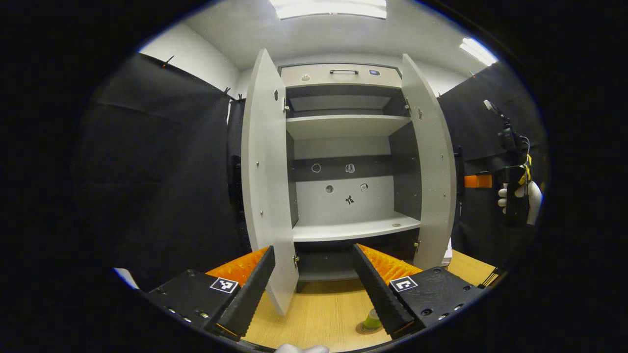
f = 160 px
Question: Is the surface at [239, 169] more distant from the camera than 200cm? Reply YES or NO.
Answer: NO

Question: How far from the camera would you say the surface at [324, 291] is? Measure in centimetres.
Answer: It's roughly 49.5cm from the lens.

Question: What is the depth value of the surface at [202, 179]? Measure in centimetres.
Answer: That's 79.2cm.

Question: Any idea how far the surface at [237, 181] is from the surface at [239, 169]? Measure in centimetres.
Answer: roughly 9.4cm

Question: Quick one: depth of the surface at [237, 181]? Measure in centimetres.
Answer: It's about 104.6cm away.

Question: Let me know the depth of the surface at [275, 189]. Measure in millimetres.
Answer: Somewhere near 356mm.

